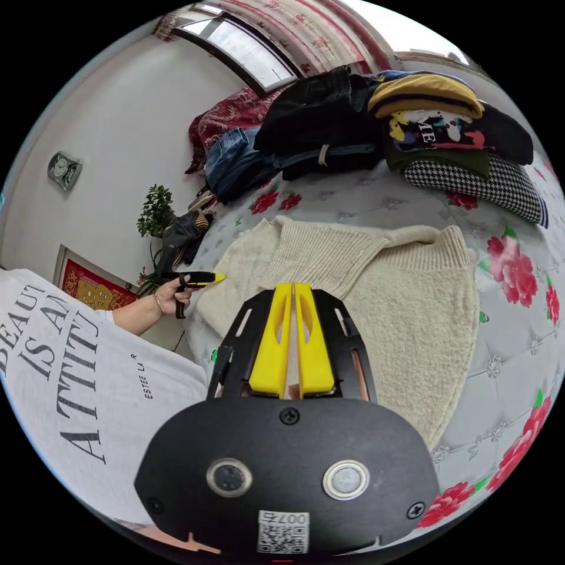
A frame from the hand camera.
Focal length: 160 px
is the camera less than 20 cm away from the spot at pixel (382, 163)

Nope.

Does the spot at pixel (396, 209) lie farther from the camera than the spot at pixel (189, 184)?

Nope.

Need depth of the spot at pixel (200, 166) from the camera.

About 107.7 cm.

